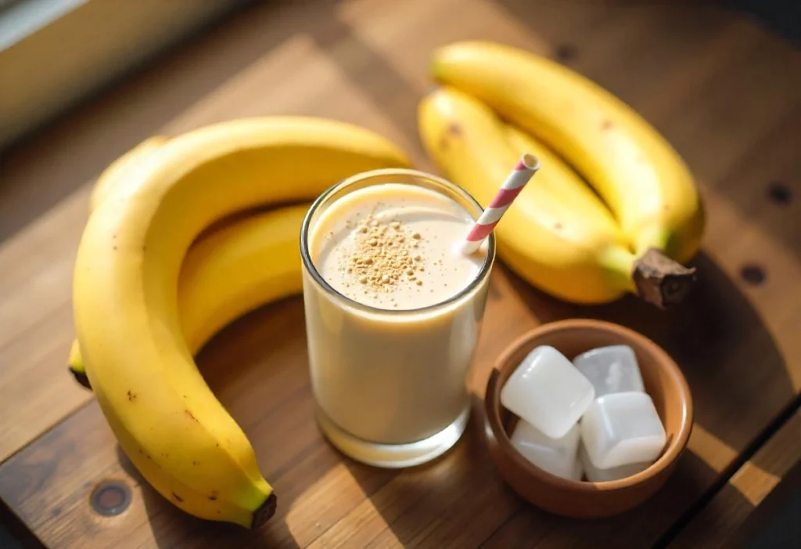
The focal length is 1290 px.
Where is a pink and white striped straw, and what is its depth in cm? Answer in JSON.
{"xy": [501, 203], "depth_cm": 47.5}
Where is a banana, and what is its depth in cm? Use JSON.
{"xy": [150, 297], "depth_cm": 50.9}
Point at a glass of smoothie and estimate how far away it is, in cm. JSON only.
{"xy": [392, 312], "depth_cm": 46.7}
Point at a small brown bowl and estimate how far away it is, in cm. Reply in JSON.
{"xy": [588, 491], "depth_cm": 49.7}
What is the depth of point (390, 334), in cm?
48.1
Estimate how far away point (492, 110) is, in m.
0.646
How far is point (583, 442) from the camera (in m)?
0.528
